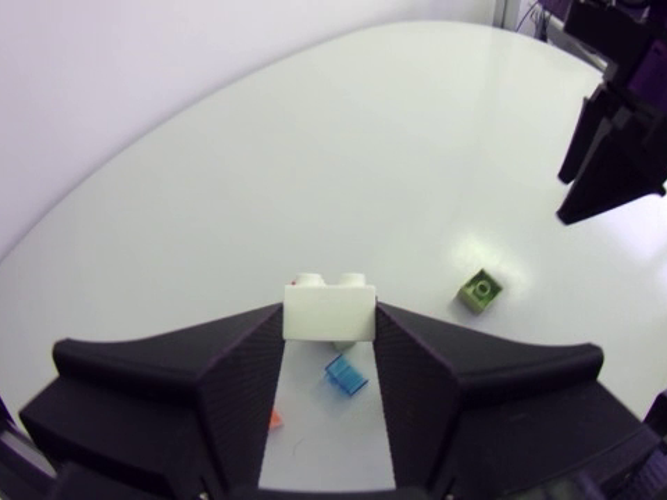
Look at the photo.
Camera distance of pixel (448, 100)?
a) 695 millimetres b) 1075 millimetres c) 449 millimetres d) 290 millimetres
c
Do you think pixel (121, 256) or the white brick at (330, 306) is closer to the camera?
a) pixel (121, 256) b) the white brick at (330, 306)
b
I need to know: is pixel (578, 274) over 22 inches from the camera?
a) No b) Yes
a
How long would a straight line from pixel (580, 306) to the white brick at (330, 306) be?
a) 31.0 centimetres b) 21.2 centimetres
a
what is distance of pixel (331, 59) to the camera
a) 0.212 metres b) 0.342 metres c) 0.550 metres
c
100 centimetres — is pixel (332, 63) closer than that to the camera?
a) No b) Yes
b
